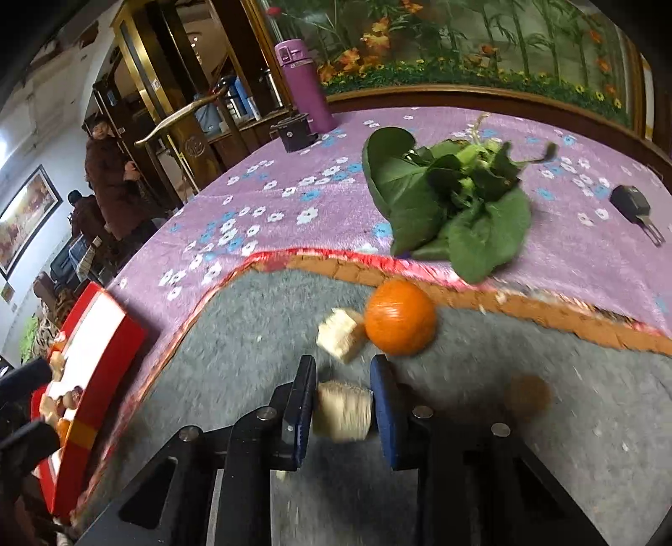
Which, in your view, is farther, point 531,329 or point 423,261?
point 423,261

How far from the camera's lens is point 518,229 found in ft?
0.36

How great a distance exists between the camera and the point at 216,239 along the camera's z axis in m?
0.28

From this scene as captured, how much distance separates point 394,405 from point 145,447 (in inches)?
6.88

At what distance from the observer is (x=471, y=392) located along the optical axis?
104mm

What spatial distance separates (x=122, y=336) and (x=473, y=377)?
0.26m

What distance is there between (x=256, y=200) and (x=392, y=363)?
0.28 meters

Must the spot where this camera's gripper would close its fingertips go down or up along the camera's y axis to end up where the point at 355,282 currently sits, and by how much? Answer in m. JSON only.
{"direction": "up", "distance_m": 0.046}

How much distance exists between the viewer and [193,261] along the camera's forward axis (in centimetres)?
25.9

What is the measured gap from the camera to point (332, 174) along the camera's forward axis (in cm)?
29.8

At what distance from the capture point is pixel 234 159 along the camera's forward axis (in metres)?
1.26

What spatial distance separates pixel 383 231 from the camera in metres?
0.20

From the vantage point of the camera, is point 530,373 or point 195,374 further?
point 195,374

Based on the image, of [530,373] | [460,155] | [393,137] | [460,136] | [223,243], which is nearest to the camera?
[530,373]

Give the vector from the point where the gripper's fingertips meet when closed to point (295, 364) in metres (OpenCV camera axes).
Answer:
(-0.024, -0.001, 0.008)

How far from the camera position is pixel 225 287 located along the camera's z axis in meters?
0.20

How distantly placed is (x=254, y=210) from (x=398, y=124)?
31.0cm

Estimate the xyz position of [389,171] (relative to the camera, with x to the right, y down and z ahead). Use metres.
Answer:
(0.032, -0.078, 0.142)

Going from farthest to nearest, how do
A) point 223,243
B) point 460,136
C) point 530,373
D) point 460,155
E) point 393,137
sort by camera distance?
point 460,136 > point 223,243 > point 460,155 > point 393,137 > point 530,373

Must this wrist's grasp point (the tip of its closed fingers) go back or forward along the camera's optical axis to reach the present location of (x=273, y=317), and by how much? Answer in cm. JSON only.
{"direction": "forward", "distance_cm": 3.2}

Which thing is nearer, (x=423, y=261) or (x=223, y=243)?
(x=423, y=261)

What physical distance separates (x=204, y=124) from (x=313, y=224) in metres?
1.82

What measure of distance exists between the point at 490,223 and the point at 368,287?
0.274 feet

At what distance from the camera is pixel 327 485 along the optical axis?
0.314 feet

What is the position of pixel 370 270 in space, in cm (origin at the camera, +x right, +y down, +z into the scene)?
(2.0, -1.8, 15.9)

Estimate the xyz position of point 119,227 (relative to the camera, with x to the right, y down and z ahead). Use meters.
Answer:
(-1.358, -0.443, 1.140)

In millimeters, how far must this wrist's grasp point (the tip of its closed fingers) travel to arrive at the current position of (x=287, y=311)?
53
